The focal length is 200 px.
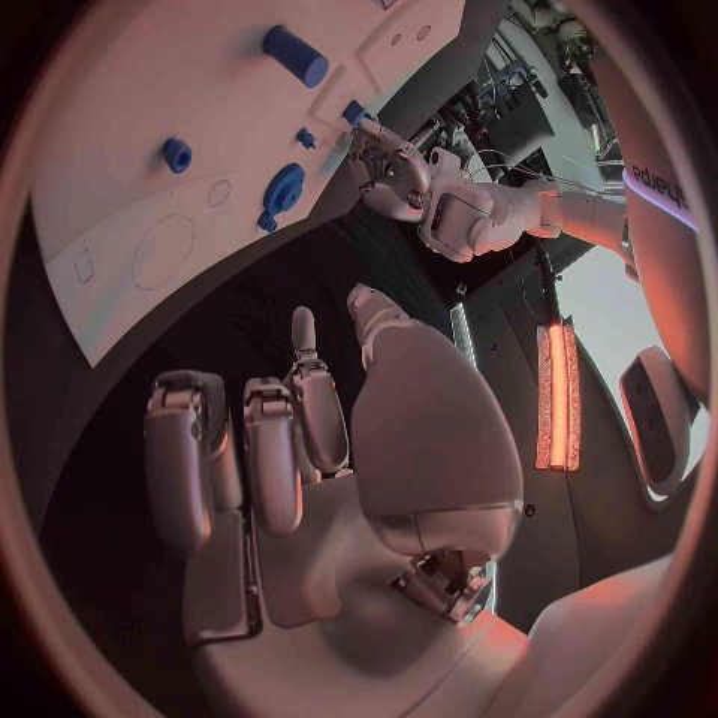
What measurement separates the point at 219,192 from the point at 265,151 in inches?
2.07

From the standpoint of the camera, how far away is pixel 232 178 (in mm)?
129

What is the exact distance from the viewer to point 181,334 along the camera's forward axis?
21.4 cm

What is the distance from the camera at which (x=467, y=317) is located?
2.667 metres

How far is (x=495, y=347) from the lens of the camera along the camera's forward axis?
2.054 m

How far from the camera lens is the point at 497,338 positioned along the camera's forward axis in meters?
2.079

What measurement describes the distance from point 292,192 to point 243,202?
0.066 metres

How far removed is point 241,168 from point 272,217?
97mm

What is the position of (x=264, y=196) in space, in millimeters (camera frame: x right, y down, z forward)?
(-106, -152, 192)

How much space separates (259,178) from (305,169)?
0.091m

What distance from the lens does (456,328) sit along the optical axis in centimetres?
275.8

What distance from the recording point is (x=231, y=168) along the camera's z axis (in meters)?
0.119

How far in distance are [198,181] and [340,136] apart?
0.689 ft

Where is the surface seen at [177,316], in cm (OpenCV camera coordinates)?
(-23.9, -4.5, 20.6)

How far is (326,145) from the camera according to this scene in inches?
8.36

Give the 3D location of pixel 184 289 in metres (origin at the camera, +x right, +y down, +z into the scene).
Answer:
(-0.212, -0.069, 0.192)

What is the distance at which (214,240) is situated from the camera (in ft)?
0.547
